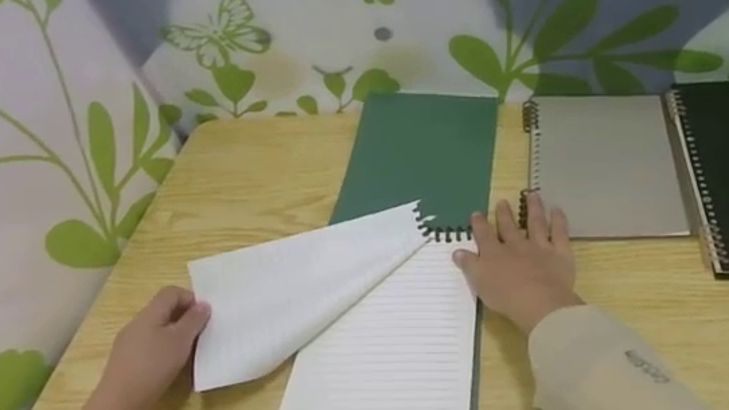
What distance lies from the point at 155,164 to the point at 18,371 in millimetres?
253

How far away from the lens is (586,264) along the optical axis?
56.0 cm

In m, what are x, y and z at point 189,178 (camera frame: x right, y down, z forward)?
(-0.188, -0.035, 0.787)

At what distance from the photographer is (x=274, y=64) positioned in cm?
75.8

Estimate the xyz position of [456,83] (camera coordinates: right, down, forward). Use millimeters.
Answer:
(100, -149, 731)

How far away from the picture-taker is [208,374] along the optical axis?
0.541 metres

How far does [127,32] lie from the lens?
76.6cm

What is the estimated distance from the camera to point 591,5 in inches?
23.78

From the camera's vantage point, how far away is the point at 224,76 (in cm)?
78.1

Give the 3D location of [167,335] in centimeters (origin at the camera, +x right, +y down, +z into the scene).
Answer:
(-14.5, 10.7, 56.2)

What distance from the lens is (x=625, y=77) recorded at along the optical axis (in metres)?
0.667

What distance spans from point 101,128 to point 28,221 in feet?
0.397

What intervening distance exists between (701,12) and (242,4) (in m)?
0.459

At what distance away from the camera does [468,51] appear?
2.244 feet

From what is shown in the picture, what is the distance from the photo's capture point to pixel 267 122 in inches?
32.09

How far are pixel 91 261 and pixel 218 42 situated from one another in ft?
0.901
